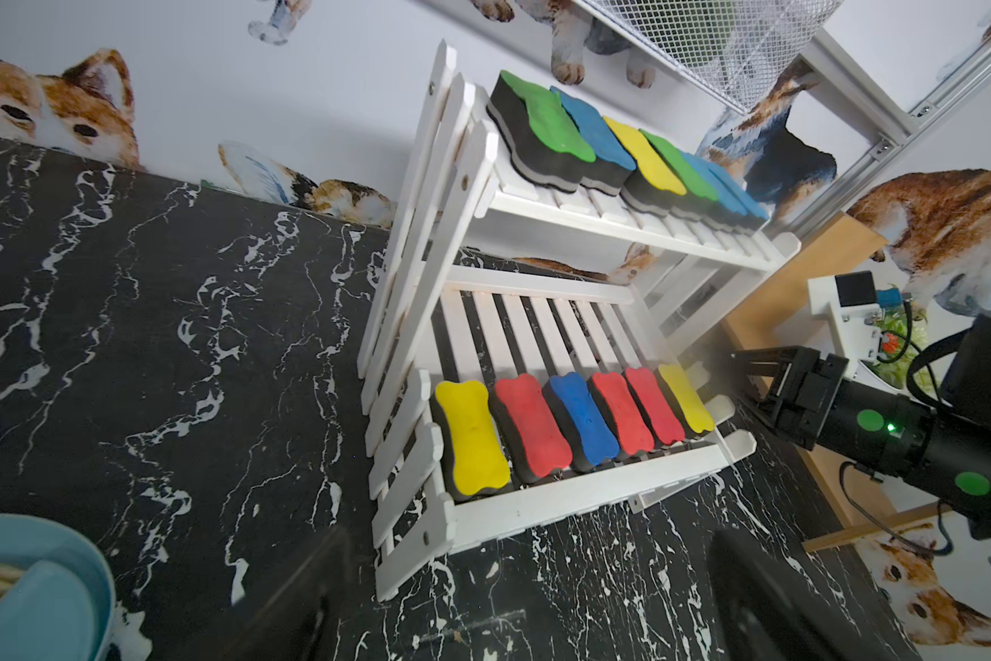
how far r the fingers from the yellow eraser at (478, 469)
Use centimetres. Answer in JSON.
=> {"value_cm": 14.2}
